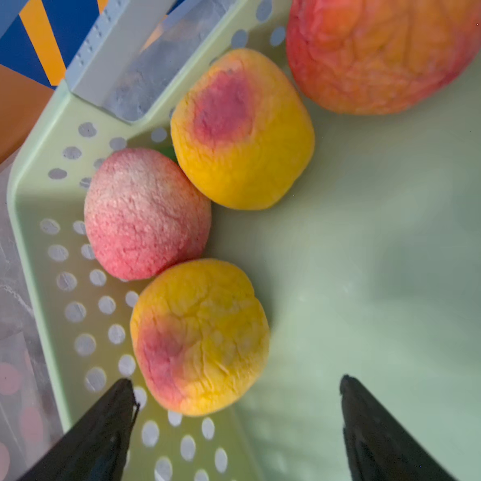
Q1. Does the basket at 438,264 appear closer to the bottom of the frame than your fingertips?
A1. No.

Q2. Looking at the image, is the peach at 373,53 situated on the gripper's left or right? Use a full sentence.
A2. Relative to the gripper, the peach at 373,53 is on the right.

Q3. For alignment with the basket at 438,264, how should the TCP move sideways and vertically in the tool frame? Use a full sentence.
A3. Before approaching the basket, the arm must first move 3.3 in to the right and 1.1 in up.

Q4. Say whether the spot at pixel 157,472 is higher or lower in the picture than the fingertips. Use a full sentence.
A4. The spot at pixel 157,472 is lower in the picture.

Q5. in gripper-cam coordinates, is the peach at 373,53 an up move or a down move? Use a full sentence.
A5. In the camera picture, the jaws need to travel toward the peach at 373,53 by going up.

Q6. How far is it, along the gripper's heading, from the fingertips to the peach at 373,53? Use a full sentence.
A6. Ignoring sideways offset, the peach at 373,53 is ahead of the fingertips along the approach axis by 1.7 in.

